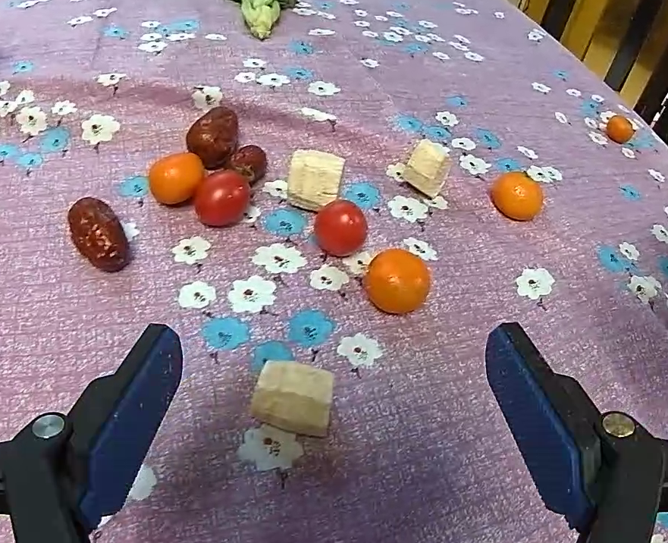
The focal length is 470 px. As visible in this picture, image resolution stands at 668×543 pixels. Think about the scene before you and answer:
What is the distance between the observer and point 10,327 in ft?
0.625

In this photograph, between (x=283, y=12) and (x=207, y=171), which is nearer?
(x=207, y=171)

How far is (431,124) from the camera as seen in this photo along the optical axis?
372 mm

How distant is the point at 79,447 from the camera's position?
0.229ft

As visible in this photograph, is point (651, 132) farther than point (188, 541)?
Yes

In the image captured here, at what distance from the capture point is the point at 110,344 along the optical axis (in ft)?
0.656

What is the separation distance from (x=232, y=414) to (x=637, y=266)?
302 mm

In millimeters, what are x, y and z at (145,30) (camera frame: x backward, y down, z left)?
(-403, -239, 194)

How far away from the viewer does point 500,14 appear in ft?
2.099

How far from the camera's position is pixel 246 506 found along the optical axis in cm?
16.9

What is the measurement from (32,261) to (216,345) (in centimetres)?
11.5

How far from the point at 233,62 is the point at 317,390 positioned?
0.317 meters

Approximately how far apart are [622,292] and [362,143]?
0.214 m

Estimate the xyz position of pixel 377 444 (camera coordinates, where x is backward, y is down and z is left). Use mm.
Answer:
(-197, 77, -19)

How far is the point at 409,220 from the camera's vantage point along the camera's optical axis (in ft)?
0.964

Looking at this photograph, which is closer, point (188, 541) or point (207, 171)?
point (188, 541)

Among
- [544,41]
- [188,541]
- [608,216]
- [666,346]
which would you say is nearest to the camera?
[188,541]

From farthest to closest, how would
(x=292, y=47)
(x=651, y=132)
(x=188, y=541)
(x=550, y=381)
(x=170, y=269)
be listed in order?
(x=651, y=132) > (x=292, y=47) > (x=170, y=269) > (x=188, y=541) > (x=550, y=381)

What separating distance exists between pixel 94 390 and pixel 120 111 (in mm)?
275

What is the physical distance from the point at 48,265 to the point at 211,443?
0.424 ft

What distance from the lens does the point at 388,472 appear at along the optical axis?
0.189m

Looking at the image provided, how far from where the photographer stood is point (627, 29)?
116.4 cm

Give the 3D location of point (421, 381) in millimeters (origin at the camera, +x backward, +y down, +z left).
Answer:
(-221, 54, -42)
